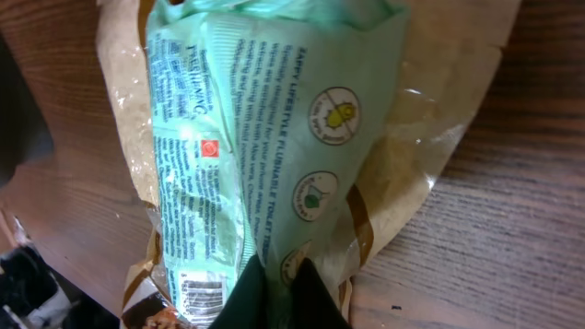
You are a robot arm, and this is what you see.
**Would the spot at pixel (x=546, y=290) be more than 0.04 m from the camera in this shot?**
yes

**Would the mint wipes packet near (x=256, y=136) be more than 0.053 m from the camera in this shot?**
yes

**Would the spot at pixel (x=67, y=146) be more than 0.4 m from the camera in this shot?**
no

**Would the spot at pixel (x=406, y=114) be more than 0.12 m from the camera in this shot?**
no

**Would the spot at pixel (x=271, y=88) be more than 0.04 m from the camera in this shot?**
yes

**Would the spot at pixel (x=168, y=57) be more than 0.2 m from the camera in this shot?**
no

